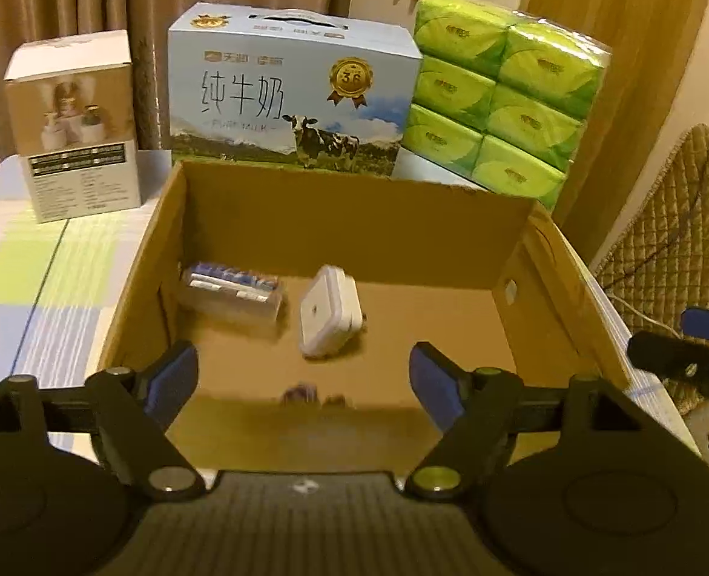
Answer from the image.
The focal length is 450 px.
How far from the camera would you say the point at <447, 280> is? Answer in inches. about 18.5 inches
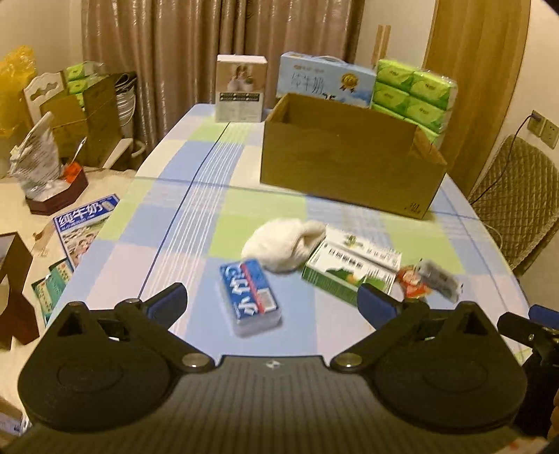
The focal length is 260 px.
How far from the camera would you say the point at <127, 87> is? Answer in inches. about 46.3 inches
